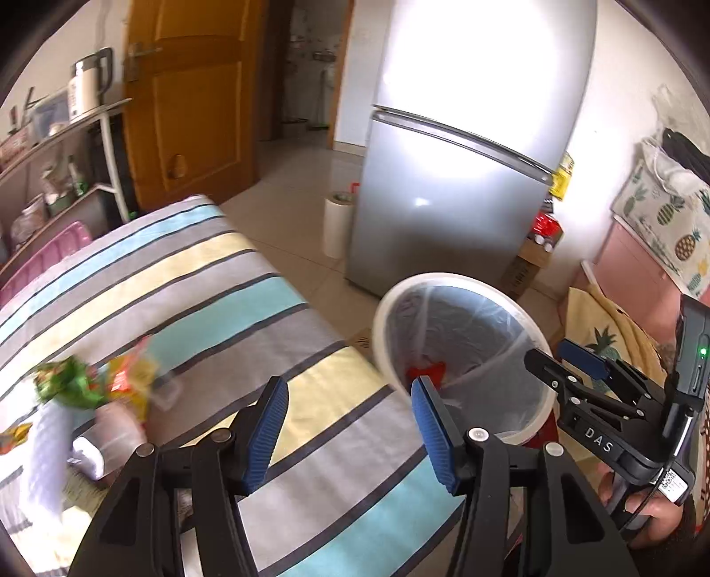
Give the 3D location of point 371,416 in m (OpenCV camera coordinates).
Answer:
(0.013, 0.073, 0.179)

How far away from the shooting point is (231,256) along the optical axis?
27.3 cm

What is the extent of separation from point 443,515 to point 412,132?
0.702 metres

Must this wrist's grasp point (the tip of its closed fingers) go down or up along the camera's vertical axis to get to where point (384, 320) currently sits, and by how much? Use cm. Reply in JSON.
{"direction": "up", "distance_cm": 2.4}

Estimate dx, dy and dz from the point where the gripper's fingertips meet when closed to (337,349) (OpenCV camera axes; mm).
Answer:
(-12, -4, 84)

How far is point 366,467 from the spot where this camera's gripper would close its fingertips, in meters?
0.070

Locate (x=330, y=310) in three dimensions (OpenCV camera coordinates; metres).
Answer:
(-0.072, -0.002, 0.921)

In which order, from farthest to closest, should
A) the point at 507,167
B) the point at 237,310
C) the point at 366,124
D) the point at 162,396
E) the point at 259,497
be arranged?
the point at 366,124 → the point at 507,167 → the point at 237,310 → the point at 162,396 → the point at 259,497

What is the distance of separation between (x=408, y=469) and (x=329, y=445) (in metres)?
0.055

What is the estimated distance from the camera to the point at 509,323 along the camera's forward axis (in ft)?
1.154

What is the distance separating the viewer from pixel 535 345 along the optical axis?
31.0cm

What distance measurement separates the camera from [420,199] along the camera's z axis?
0.656m

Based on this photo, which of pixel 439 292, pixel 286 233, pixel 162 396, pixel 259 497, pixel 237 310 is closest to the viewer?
pixel 259 497

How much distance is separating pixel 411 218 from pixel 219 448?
731mm

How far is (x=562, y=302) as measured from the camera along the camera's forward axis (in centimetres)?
109.1

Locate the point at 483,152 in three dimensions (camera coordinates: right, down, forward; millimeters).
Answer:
(305, -367, 502)

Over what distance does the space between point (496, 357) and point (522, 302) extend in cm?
93.4

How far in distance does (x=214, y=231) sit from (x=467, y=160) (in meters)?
0.562

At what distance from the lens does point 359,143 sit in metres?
2.175

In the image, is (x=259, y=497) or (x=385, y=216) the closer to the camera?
(x=259, y=497)

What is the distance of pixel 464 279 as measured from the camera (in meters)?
0.363

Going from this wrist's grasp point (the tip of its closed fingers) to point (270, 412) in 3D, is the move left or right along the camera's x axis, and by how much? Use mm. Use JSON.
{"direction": "left", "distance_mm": 29}

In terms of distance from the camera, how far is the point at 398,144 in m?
0.582

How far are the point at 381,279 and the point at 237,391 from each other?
76.8 centimetres

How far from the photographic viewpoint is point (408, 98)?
49.7 centimetres

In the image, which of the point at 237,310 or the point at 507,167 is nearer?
the point at 237,310

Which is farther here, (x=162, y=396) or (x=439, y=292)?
(x=439, y=292)
